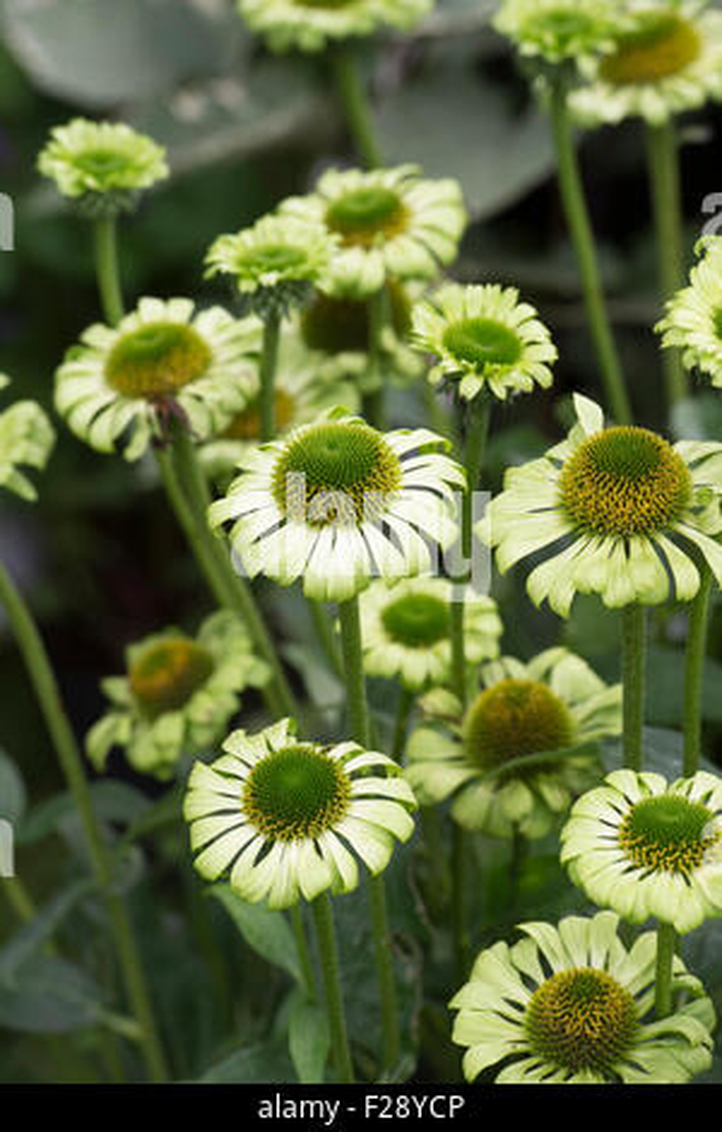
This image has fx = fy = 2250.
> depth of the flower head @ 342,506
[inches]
21.5
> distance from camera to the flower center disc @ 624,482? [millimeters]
548
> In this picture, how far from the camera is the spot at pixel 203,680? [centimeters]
71.1
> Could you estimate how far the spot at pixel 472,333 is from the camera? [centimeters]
58.6
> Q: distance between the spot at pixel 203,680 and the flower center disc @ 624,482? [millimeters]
206
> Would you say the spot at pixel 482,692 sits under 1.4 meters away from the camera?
yes
